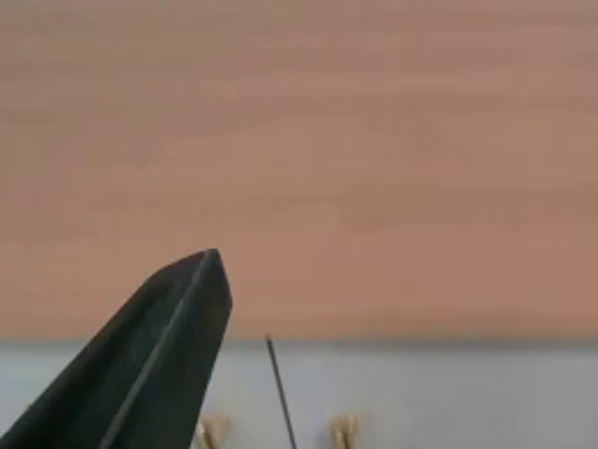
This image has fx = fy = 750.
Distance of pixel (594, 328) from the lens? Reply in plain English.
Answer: About 35.0 centimeters.
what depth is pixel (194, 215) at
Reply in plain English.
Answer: The depth is 48.0 centimeters.
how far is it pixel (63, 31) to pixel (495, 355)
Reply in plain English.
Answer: Around 60.9 centimeters.
